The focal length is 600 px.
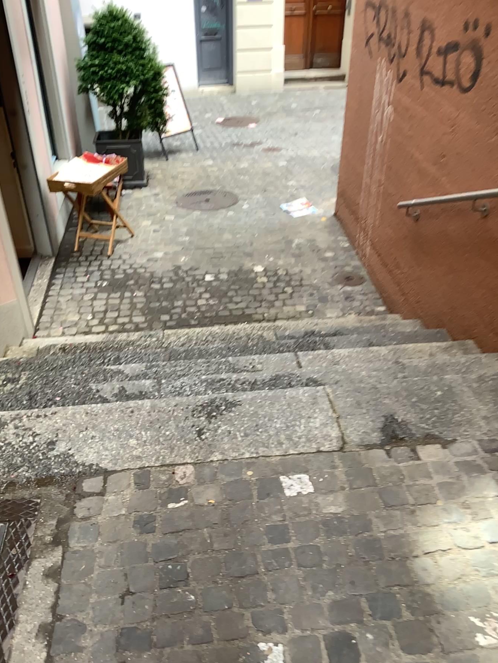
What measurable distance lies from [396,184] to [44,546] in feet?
11.7

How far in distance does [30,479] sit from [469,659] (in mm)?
1498

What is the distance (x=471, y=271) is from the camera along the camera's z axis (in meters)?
3.34

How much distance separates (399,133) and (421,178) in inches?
20.8

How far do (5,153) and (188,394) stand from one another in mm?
2666

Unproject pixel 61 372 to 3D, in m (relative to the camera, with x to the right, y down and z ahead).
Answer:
(-1.02, 0.22, 3.27)

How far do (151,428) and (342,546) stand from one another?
0.89 m

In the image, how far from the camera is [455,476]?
2.10m

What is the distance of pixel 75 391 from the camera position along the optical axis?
2.89 metres

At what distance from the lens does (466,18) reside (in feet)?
10.6

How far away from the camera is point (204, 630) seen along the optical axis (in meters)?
1.62

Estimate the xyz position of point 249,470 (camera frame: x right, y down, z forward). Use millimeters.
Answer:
(3, 504, 2158)

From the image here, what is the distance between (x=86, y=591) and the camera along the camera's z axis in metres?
1.73

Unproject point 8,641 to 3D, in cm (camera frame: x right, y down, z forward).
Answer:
(-65, 84, 161)

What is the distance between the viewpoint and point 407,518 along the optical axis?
1.94m

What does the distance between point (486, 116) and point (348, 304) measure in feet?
6.50

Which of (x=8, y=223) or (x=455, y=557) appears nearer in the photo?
(x=455, y=557)

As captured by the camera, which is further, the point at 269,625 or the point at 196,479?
the point at 196,479

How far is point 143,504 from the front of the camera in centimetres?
202

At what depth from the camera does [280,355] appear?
3322 millimetres

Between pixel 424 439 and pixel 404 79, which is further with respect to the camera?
pixel 404 79

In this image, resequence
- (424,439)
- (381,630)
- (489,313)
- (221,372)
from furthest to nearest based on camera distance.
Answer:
1. (489,313)
2. (221,372)
3. (424,439)
4. (381,630)

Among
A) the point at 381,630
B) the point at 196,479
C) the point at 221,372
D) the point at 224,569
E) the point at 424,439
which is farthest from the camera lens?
the point at 221,372
